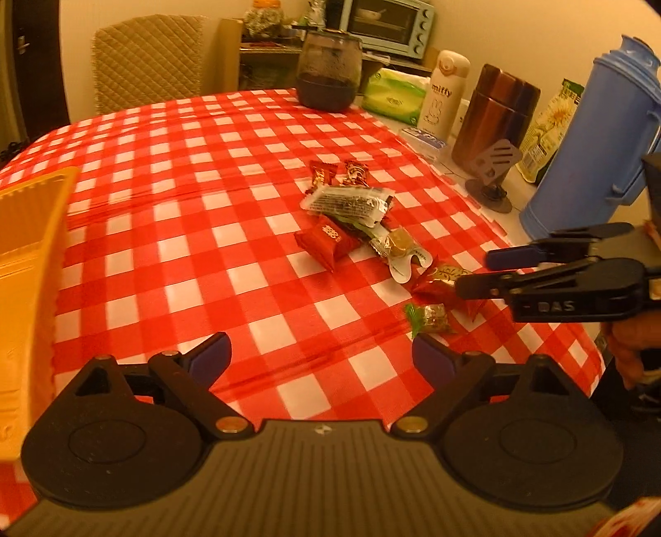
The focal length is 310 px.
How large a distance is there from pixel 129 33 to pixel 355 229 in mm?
1137

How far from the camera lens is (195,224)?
28.5 cm

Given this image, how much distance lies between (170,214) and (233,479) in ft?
0.97

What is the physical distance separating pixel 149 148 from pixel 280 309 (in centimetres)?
33.2

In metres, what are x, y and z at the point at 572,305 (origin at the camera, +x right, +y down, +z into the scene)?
(0.135, 0.024, 0.124)

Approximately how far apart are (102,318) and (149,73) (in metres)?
1.09

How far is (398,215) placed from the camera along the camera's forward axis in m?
0.35

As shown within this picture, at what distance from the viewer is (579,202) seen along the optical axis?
0.978 ft

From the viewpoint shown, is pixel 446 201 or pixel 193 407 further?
pixel 446 201

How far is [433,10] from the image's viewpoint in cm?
97.3

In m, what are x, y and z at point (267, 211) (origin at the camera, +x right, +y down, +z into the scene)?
(-0.057, -0.051, 0.315)

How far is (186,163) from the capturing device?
361 millimetres

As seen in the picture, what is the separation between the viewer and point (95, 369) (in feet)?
0.24

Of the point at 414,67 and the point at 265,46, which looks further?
the point at 414,67

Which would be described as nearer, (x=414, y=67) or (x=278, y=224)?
(x=278, y=224)

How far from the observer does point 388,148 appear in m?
0.47

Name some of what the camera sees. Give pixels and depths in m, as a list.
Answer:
- toaster oven (388, 18): 1.007 m
- checked tablecloth (256, 231): 0.292 m

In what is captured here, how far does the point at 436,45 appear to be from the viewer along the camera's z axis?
1.10 meters
